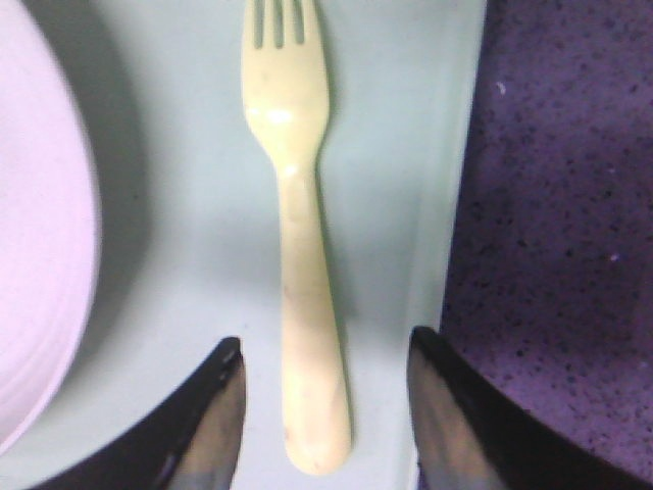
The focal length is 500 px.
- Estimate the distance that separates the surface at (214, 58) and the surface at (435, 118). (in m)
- Approximately 0.07 meters.
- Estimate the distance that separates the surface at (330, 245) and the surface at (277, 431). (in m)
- Approximately 0.07 meters.
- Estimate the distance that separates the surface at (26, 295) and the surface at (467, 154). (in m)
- Approximately 0.15 meters.
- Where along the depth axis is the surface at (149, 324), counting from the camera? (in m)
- Its depth is about 0.17 meters.
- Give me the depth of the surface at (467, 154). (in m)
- Estimated at 0.16 meters.
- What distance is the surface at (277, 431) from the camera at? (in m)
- That's 0.17 meters.
